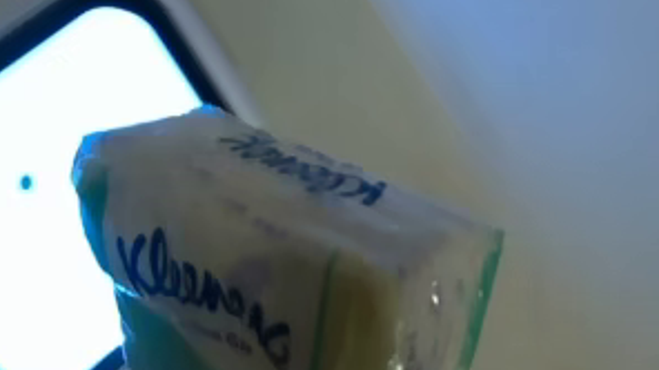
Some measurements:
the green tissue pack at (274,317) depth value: 7.9 cm.
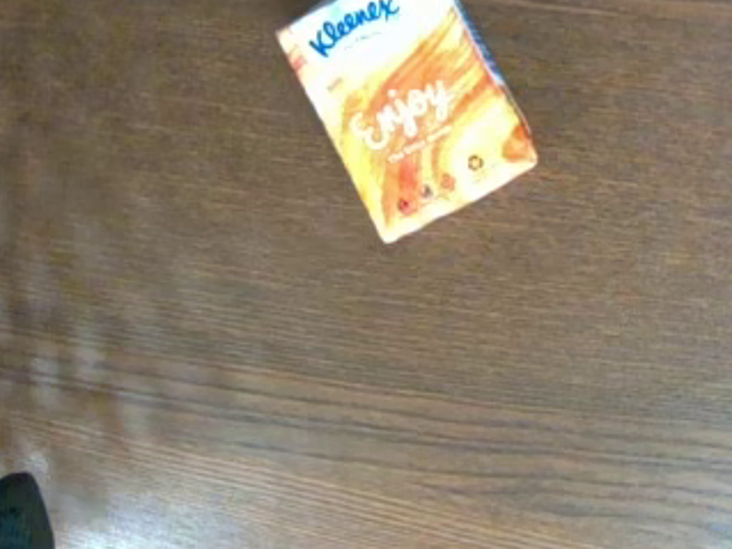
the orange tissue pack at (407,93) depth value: 22.1 cm.
